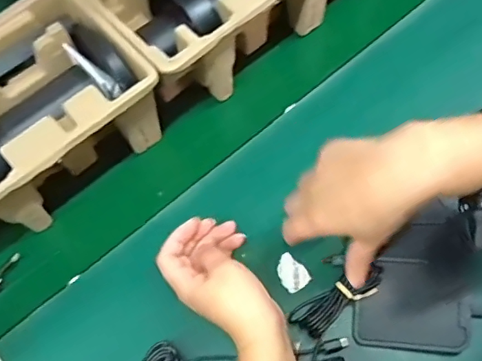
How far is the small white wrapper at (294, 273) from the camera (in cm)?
46.8
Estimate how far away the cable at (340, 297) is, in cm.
44.8
